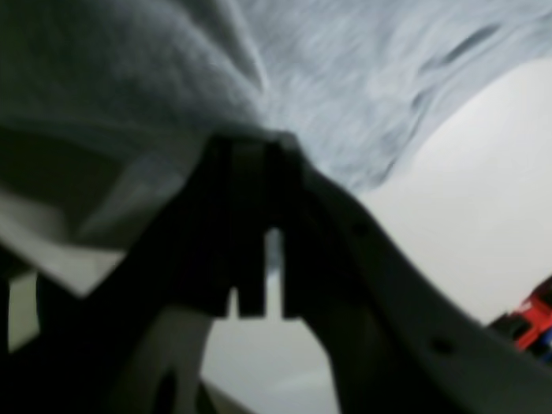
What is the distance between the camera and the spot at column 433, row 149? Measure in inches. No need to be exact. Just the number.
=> 11
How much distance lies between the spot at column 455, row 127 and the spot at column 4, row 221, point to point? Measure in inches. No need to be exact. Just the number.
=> 10
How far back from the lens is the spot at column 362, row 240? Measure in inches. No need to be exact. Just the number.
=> 3
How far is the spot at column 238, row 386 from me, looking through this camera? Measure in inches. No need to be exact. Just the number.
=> 13
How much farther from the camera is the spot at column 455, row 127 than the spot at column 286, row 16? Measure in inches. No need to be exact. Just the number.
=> 4
